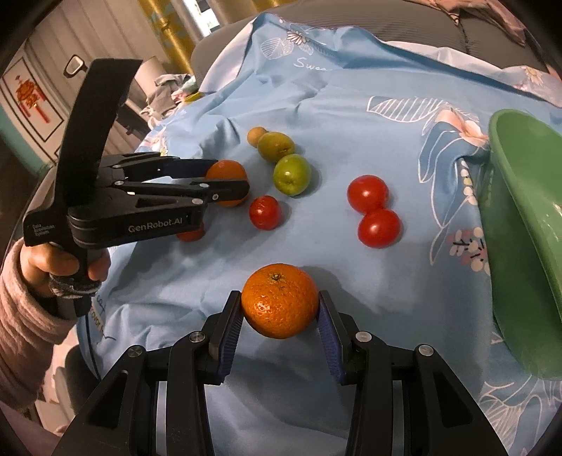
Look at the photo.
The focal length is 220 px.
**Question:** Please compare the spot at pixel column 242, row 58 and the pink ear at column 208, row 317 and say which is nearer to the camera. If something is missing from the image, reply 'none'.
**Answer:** none

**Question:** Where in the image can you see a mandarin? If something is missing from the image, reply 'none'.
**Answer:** column 280, row 300

